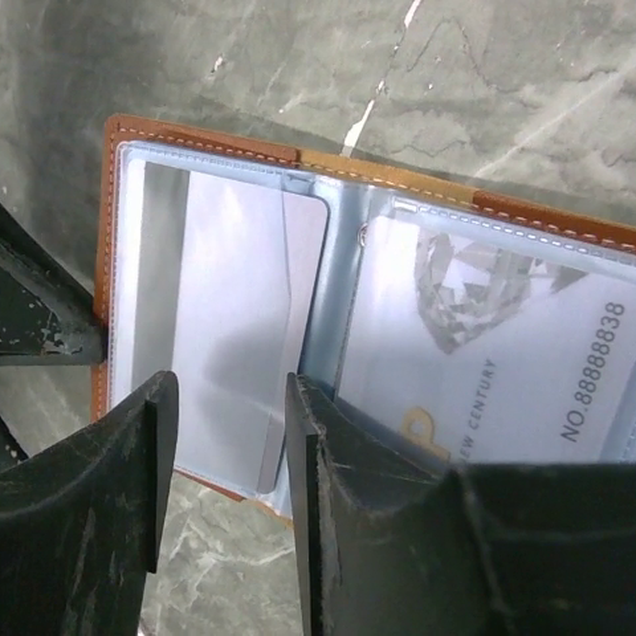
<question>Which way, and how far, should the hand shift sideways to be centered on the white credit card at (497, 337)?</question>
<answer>right 5.3 centimetres</answer>
